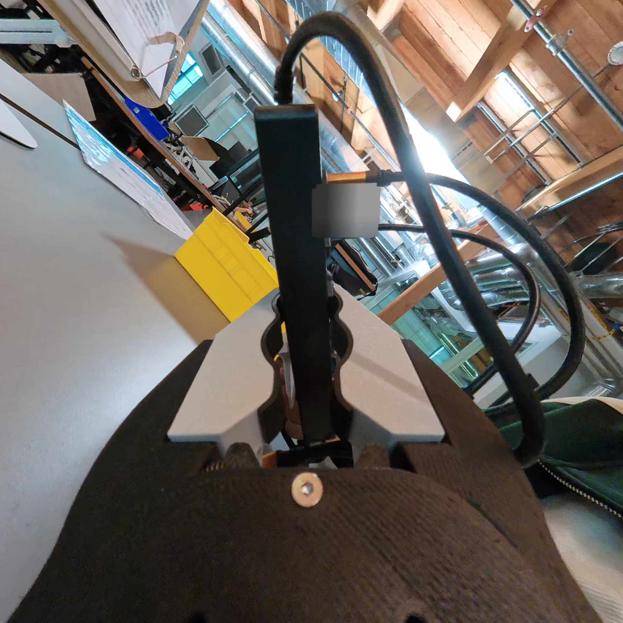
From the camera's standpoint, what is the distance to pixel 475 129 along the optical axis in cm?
291.5

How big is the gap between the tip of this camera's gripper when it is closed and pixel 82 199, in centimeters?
32.5

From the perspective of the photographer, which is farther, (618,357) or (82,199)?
(618,357)

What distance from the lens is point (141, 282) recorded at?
0.929ft

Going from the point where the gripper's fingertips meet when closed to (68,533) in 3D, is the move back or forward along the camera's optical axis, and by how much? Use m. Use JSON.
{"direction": "back", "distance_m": 0.104}

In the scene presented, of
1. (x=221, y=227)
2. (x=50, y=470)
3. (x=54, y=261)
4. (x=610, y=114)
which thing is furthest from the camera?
(x=610, y=114)

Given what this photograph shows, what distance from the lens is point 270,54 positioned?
184.82 inches

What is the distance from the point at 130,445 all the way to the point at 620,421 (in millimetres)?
377

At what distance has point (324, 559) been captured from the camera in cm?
4.2

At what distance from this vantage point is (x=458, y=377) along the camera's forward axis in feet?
14.628

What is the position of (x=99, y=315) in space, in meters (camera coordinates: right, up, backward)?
(-0.160, -0.003, -0.198)

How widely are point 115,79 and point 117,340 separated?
0.963 feet

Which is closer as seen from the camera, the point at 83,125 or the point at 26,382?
the point at 26,382

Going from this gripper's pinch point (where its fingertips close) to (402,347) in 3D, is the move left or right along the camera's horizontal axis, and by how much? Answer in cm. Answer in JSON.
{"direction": "right", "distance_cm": 3.1}

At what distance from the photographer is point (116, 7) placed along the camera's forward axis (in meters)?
0.236

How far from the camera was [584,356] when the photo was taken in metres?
2.492

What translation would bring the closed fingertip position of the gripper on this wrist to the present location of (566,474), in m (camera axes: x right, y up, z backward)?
(0.212, -0.150, -0.065)

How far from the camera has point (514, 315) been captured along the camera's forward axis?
144.22 inches

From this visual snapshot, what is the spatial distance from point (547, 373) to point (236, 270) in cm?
351.7

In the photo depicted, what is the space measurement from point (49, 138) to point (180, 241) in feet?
0.709

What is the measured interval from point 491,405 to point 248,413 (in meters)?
3.305

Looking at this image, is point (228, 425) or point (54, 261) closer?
point (228, 425)

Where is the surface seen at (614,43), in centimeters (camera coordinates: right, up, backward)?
(203.2, 179.3, -175.1)

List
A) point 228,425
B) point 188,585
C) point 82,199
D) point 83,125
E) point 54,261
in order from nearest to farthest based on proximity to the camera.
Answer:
point 188,585 → point 228,425 → point 54,261 → point 82,199 → point 83,125

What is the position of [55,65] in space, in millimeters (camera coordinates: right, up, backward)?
(-2706, 2600, -2761)

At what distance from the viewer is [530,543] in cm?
4.7

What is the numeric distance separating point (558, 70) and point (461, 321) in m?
3.200
